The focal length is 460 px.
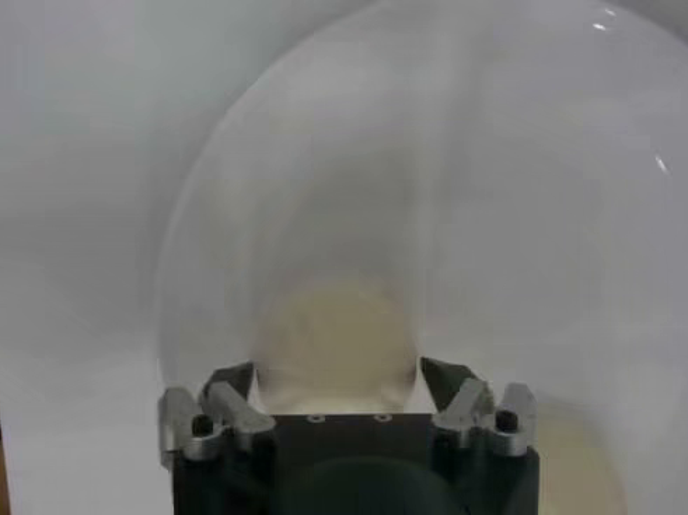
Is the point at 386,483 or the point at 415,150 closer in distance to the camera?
the point at 386,483

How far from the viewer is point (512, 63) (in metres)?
0.220

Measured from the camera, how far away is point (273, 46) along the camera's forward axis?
227mm

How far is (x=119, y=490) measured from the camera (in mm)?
238

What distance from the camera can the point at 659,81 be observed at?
222 mm

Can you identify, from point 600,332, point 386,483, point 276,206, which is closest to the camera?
point 386,483

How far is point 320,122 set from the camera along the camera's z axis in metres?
0.215

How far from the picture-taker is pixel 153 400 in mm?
235

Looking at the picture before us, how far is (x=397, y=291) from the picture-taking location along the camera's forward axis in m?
0.235

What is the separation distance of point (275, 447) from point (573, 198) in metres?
0.186

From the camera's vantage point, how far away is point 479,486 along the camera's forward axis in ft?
0.450

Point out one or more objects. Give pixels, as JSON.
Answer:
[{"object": "bun", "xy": [335, 336]}]

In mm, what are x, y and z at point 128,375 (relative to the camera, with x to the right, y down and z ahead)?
(-113, 62, 234)

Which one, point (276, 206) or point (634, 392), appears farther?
point (634, 392)

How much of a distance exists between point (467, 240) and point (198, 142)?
0.471 feet

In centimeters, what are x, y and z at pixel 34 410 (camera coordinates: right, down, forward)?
(-16.4, 8.1, 23.2)

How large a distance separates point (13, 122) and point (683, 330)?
357mm

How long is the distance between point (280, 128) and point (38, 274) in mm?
146
